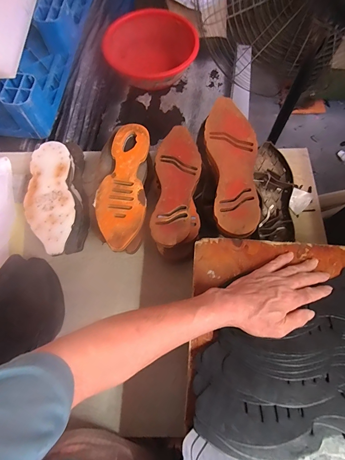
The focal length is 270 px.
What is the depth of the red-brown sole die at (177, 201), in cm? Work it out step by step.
Opposite edges: (177, 125), (173, 259)
Physical span ≈ 29.1 cm
Span in pixels = √((177 - 173)² + (259 - 125)²) = 134 px
Depth = focal length × physical span / span in pixels = 270 × 29.1 / 134 = 58.6 cm
